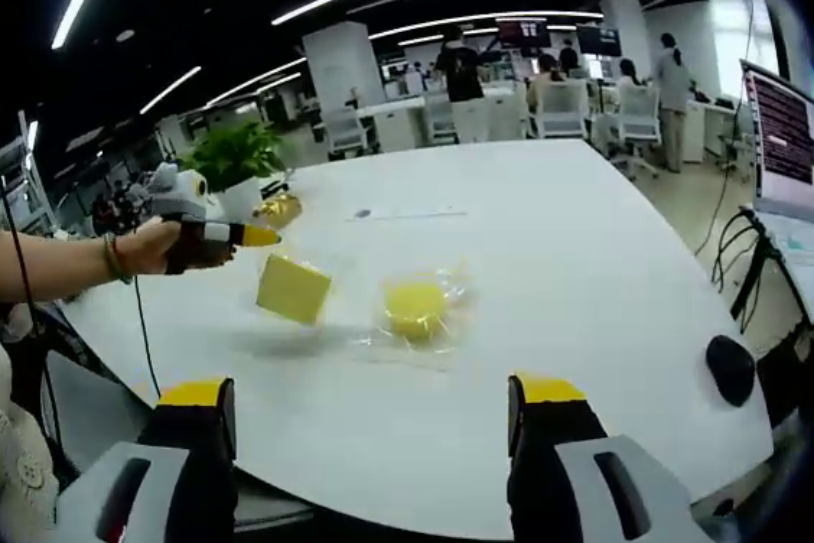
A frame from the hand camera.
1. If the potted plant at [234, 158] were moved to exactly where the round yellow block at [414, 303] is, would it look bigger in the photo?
yes
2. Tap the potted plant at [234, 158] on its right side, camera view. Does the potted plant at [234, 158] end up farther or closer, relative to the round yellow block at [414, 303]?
farther
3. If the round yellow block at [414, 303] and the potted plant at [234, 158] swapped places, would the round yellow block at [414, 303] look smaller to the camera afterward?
yes
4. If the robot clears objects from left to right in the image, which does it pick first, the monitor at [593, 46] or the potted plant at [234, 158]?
the potted plant
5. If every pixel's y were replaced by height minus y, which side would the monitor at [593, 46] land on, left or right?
right
